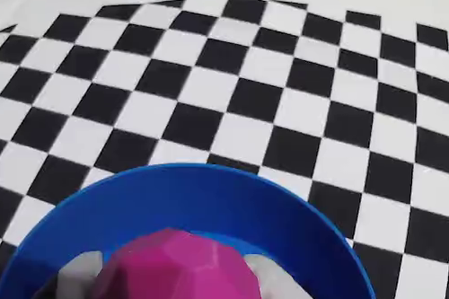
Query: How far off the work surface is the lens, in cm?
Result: 15.4cm
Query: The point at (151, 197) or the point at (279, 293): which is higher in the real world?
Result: the point at (279, 293)
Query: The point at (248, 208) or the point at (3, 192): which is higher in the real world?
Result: the point at (248, 208)
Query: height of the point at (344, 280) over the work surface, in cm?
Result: 2.9cm
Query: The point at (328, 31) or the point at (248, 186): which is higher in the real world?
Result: the point at (248, 186)
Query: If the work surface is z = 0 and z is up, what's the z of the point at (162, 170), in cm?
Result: 3.8cm
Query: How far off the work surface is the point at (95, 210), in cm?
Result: 2.7cm
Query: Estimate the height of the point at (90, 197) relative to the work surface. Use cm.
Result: 3.5cm
